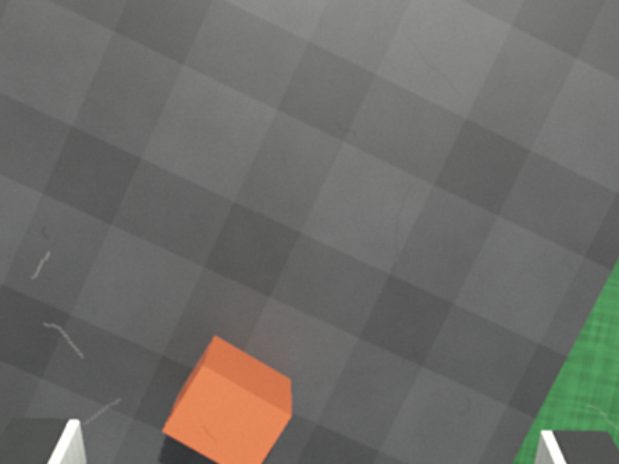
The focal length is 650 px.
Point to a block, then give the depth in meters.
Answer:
(231, 409), 0.200 meters

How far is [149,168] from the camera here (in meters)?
0.22

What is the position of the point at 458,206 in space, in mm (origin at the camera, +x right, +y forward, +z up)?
(52, 226, 9)

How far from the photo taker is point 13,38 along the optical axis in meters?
0.21

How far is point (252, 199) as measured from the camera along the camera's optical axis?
22.3 cm

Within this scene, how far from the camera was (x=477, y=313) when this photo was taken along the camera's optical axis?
0.23m

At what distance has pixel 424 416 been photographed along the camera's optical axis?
0.23m

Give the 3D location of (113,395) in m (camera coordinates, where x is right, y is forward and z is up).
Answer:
(-0.069, 0.230, -0.057)

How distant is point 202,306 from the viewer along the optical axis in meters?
0.23

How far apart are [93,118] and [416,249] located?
119 millimetres

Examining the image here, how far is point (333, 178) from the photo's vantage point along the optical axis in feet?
0.73

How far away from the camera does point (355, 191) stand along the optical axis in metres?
0.22
